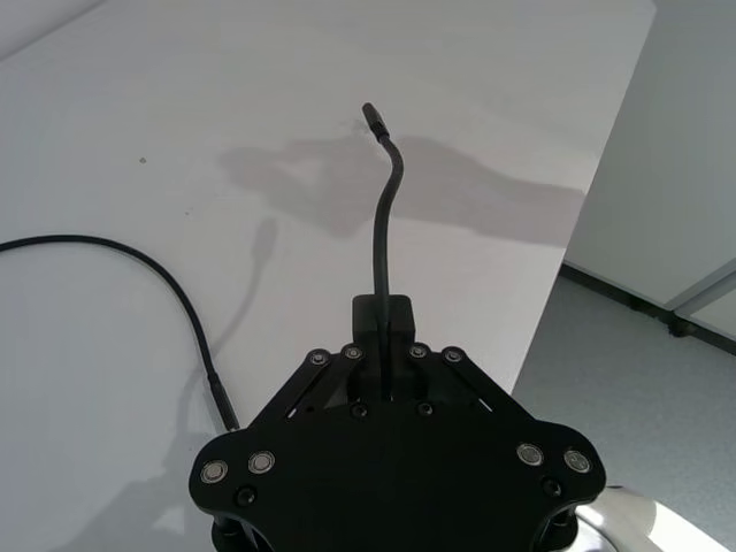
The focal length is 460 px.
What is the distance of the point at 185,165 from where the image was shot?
14.36 inches

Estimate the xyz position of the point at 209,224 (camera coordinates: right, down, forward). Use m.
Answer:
(-0.119, -0.042, 0.340)

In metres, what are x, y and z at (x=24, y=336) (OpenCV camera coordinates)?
(-0.216, 0.035, 0.282)

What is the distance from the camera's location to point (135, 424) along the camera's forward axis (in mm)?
264

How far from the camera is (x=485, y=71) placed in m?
0.47

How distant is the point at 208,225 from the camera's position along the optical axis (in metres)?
0.34

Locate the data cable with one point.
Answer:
[377,231]

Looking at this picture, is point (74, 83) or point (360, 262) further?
point (74, 83)

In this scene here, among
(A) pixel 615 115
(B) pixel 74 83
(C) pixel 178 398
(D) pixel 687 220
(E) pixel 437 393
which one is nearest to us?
(E) pixel 437 393

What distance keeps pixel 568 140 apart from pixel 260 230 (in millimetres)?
307

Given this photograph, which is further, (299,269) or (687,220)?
(687,220)

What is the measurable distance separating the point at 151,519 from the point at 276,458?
0.19m

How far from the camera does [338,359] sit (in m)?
0.15

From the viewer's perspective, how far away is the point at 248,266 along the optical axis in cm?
32.7

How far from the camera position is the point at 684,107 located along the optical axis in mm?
833

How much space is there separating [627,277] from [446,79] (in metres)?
1.04

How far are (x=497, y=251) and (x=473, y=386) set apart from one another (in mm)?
240

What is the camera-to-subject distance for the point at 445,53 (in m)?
0.48
